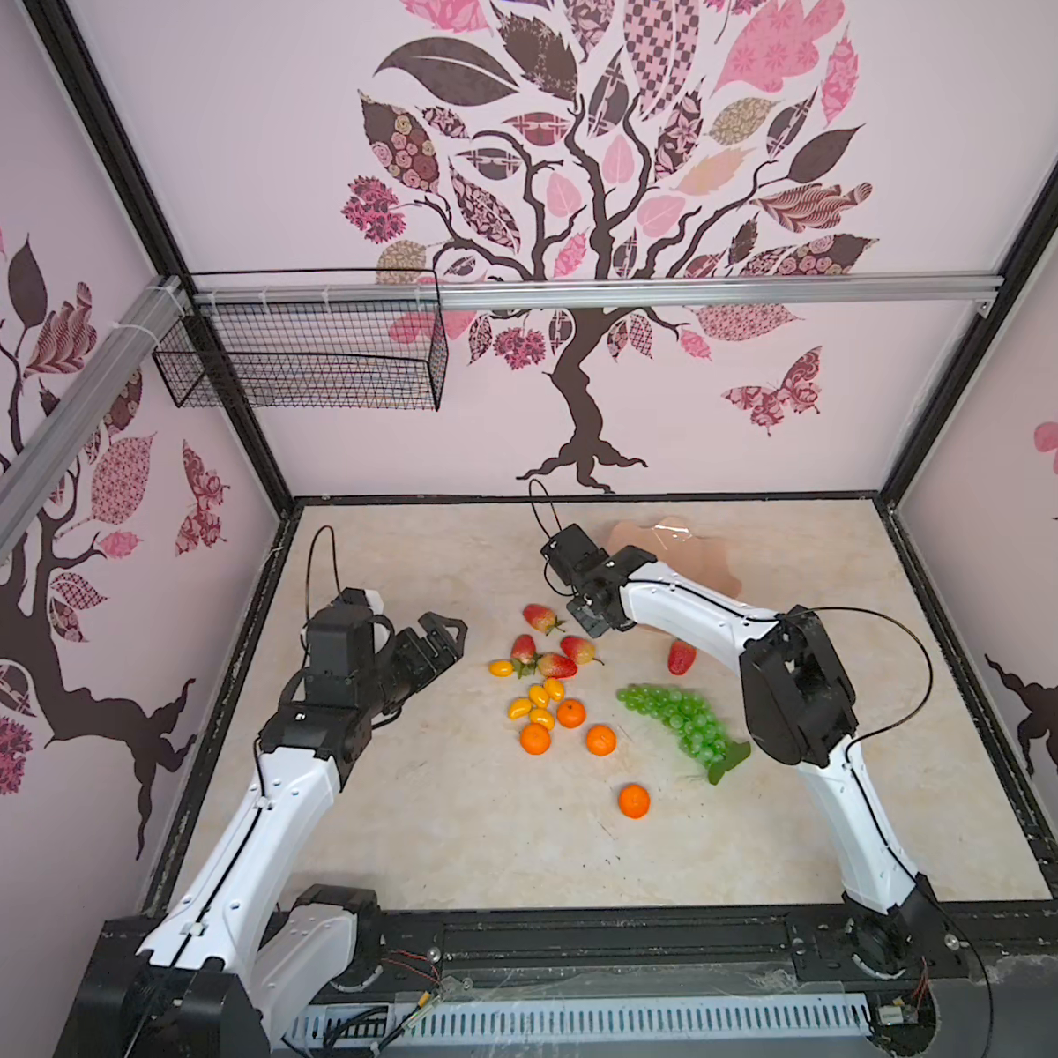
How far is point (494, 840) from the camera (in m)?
0.85
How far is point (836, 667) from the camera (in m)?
0.61
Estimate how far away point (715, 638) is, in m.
0.63
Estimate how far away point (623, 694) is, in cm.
96.0
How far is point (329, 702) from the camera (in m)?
0.62
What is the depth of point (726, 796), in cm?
88.0
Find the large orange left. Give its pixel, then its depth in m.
(534, 738), 0.904 m
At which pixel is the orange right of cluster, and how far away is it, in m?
(601, 741), 0.897 m
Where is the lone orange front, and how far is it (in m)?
(634, 800), 0.843 m
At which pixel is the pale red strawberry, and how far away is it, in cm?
(555, 665), 97.9 cm
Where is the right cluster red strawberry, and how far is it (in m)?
(582, 651), 0.989 m
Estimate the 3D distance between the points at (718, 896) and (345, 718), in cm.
52.7
